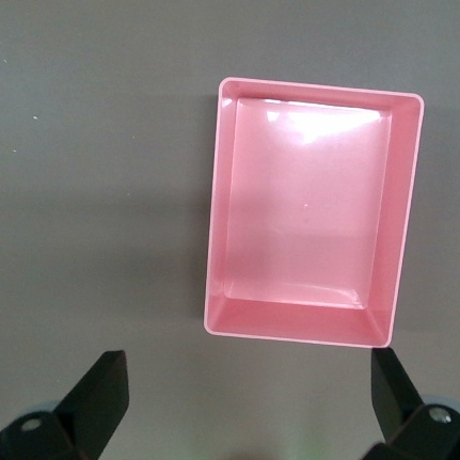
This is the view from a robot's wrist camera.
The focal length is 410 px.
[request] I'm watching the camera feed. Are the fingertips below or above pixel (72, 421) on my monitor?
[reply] above
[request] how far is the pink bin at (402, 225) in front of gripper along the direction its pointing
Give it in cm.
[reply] 35.3 centimeters
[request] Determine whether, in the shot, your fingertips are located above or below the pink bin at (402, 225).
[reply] below
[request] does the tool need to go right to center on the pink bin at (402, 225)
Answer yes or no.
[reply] yes
